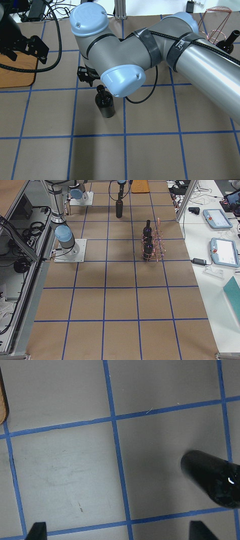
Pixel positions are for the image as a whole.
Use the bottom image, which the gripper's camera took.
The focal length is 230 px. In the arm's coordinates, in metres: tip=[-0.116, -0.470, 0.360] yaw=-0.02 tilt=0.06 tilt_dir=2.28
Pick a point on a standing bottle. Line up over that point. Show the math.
Standing bottle: at (220, 479)
Going straight down, the gripper lands at: (110, 458)
Gap right in the image ≈ 0.166 m
Gap up in the image ≈ -0.014 m
Image right, in the arm's axes = (cos(yaw), sin(yaw)) = (cos(-0.02), sin(-0.02)) = (1.000, -0.020)
Image up, in the arm's axes = (-sin(yaw), cos(yaw)) = (0.020, 1.000)
Move = gap right × image right + gap up × image up = 0.166 × (1.000, -0.020) + (-0.014) × (0.020, 1.000) = (0.166, -0.017) m
New position = tip + move = (-0.116, -0.470) + (0.166, -0.017) = (0.050, -0.487) m
Length of the move = √(0.166² + (-0.017)²) = 0.167 m
Lined up to begin with (within 0.02 m)? 0.167 ≥ 0.02, so no
